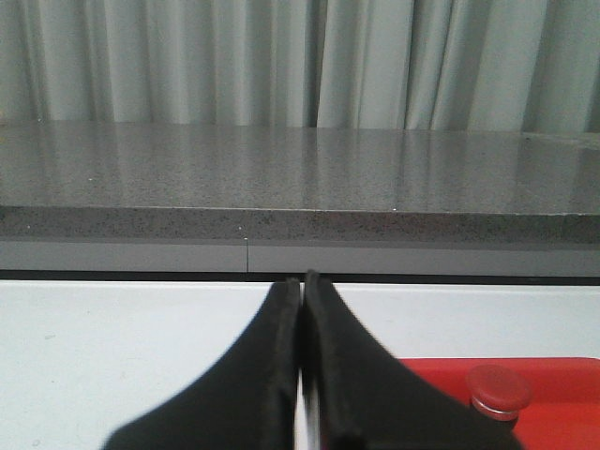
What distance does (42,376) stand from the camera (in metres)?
0.406

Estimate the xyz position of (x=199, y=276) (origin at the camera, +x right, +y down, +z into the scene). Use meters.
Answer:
(-0.129, 0.091, 0.583)

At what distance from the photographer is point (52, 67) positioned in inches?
39.88

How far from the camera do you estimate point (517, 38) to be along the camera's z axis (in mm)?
981

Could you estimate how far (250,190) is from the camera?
2.000 ft

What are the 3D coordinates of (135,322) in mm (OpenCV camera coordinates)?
(-174, 125, 485)

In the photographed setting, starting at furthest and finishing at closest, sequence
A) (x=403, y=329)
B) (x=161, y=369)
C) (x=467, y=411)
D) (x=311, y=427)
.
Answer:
(x=403, y=329), (x=161, y=369), (x=311, y=427), (x=467, y=411)

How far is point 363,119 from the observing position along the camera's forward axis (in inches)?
40.83

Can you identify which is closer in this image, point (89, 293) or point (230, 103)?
point (89, 293)

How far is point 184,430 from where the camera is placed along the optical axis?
58 mm

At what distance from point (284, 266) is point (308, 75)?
571 mm

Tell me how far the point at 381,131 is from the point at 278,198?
538mm

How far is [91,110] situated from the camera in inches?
42.91

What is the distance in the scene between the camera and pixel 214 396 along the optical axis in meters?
0.067

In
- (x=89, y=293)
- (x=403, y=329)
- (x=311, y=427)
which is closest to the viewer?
(x=311, y=427)

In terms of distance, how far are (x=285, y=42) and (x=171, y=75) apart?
266 mm

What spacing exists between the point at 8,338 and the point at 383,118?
82.0 cm

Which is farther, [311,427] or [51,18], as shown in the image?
[51,18]

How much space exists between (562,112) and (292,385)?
1127 millimetres

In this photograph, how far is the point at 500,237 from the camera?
56.0cm

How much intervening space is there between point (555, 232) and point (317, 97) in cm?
62.0

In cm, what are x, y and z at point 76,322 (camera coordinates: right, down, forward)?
(-23.5, 12.4, 48.6)

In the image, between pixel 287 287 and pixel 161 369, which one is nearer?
pixel 287 287
